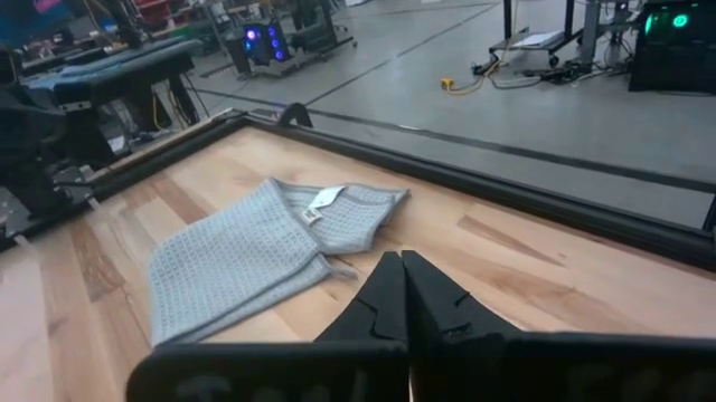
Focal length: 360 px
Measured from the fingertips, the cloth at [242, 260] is 31.0 cm away.
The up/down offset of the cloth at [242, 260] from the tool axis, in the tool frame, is 13.7 cm down.
